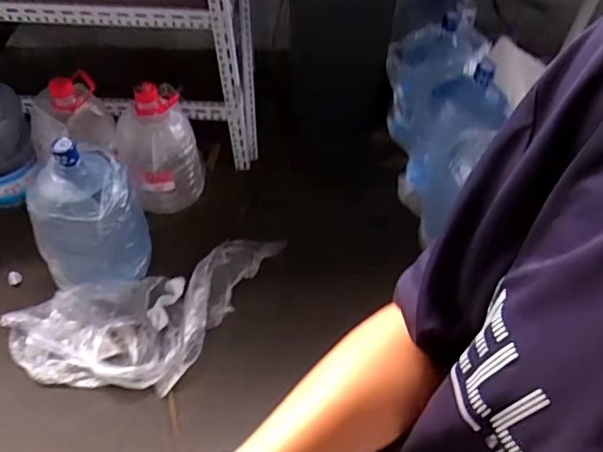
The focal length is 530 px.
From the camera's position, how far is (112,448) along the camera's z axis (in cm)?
130.3

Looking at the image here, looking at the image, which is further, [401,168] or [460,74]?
[401,168]

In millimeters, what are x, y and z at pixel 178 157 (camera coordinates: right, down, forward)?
(-378, -210, 1627)

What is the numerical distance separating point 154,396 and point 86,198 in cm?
53.9

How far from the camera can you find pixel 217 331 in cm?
149.4

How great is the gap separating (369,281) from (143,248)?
68.4 centimetres

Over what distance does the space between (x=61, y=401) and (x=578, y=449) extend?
4.703ft

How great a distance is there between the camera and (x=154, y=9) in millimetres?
1451

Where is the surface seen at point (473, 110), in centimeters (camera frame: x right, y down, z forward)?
(49.2, -33.3, 153.3)

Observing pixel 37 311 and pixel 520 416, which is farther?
pixel 37 311

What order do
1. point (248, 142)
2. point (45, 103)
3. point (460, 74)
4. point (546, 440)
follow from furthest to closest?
point (248, 142), point (460, 74), point (45, 103), point (546, 440)

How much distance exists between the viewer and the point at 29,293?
5.218ft

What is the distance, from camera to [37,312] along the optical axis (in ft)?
4.804

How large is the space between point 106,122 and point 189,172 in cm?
29.7

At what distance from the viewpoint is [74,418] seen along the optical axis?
1.358 m

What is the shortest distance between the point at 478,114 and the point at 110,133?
1108mm

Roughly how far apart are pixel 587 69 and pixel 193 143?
4.833 feet

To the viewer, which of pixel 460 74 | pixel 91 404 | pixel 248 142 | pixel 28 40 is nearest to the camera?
pixel 91 404

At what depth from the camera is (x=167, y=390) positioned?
138.5 cm

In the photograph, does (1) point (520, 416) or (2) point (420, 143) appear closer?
(1) point (520, 416)

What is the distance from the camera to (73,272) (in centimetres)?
144.5

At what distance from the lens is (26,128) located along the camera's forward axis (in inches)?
62.60

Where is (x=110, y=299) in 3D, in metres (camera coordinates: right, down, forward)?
(-0.549, 0.211, 1.524)
